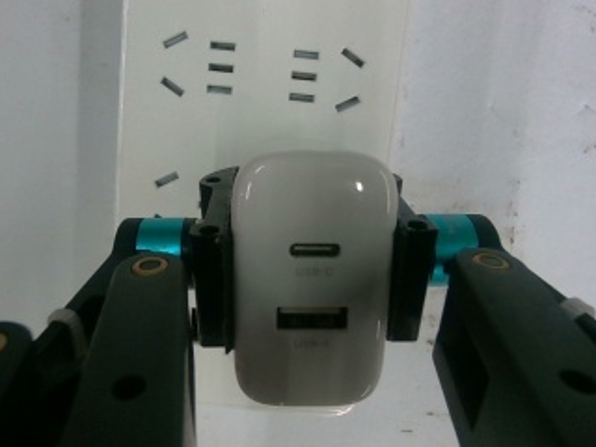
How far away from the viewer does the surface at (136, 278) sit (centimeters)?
Approx. 7.0 cm

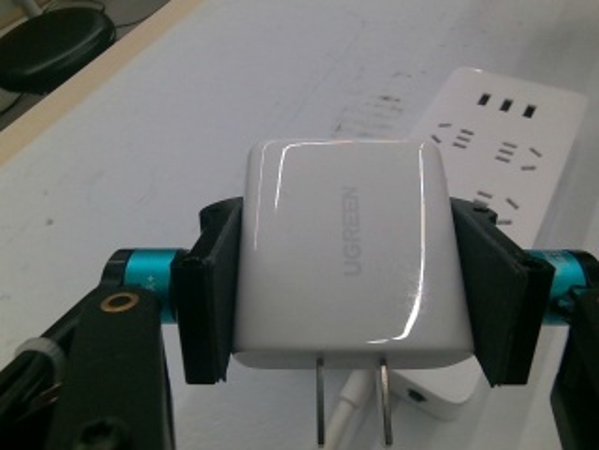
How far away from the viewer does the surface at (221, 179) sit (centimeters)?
Approx. 29.2 cm

